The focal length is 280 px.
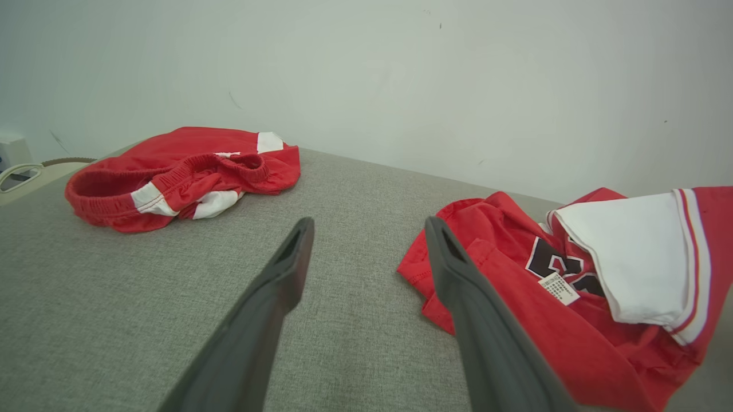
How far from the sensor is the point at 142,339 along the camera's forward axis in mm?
163

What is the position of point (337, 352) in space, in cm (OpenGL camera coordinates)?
(-1.7, -10.0, -17.9)

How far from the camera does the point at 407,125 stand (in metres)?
0.597

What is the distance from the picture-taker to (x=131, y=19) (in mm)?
515

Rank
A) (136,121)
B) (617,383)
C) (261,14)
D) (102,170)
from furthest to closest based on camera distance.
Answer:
1. (136,121)
2. (261,14)
3. (102,170)
4. (617,383)

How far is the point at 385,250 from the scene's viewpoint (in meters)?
0.261

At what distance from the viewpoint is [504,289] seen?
0.210m

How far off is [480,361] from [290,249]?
61mm

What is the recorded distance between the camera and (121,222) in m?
0.216

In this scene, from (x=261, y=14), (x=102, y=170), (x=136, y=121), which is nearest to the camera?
(x=102, y=170)

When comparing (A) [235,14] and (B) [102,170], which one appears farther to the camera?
(A) [235,14]

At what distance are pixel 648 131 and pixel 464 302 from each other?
0.814m

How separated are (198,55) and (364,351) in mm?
624

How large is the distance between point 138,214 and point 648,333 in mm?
400

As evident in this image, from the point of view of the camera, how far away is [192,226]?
242mm

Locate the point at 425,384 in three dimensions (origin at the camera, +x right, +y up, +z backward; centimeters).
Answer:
(3.9, -11.8, -17.4)

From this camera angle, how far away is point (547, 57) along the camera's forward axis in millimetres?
530

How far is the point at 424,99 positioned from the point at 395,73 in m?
0.078

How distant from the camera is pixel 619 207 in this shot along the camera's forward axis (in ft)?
0.857

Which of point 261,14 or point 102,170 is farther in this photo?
point 261,14

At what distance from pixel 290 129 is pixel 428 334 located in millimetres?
519

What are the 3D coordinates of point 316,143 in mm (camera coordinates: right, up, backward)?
(-107, 121, -618)

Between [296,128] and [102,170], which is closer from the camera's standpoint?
[102,170]
